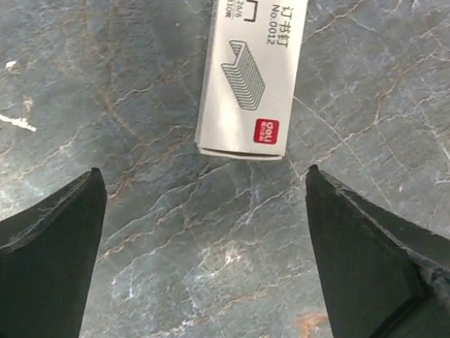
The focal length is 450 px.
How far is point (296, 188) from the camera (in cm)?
17.4
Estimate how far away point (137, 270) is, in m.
0.169
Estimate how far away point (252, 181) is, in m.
0.171
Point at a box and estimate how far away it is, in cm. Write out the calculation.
Pixel: (258, 19)
Opposite edges: (206, 67), (295, 80)
Apparent size = sqrt((295 - 206)^2 + (80 - 67)^2) = 90 px
True size: about 3.0 cm
Distance = focal length * true size / apparent size = 450 * 3.0 / 90 = 15.0 cm
